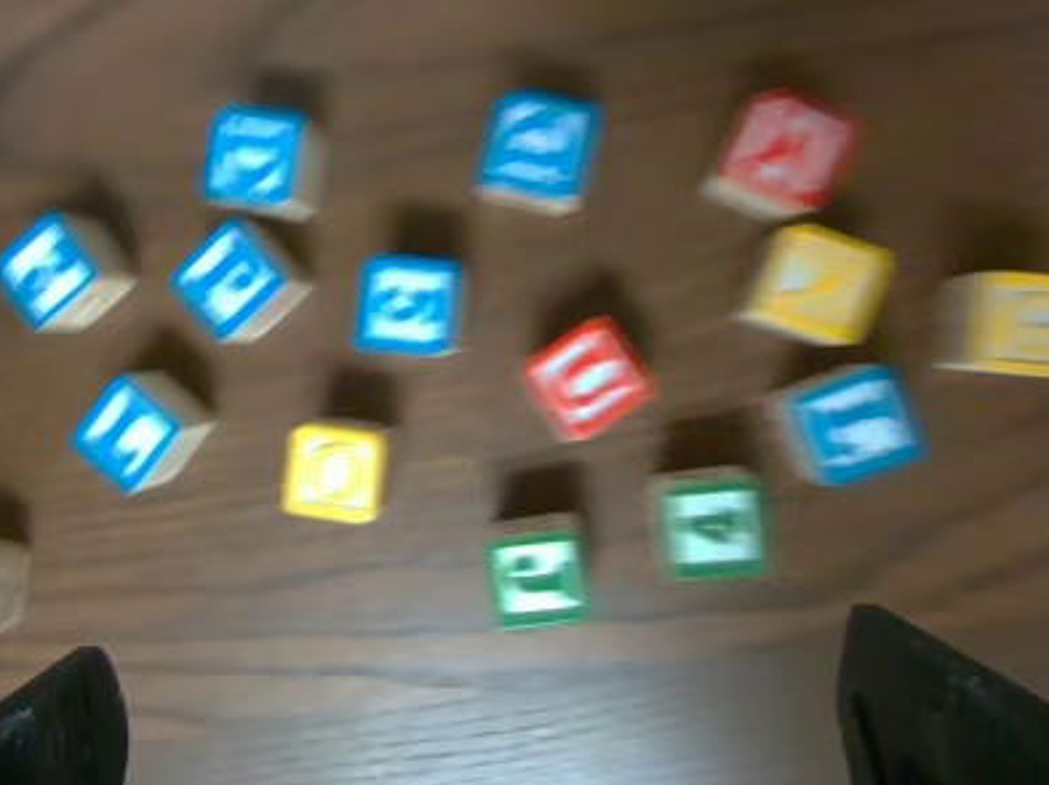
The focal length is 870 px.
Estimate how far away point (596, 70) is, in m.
0.305
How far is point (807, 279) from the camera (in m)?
0.269
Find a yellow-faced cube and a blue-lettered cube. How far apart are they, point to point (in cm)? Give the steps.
Yellow-faced cube: pixel (826, 271), depth ≈ 26.8 cm
Blue-lettered cube: pixel (412, 284), depth ≈ 28.5 cm
Difference across the image ≈ 12.9 cm
Depth difference = 28.5 - 26.8 = 1.7 cm
Total distance = √(difference across the image² + depth difference²) = √(12.9² + 1.7²) = 13.0 cm
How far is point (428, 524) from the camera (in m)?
0.318
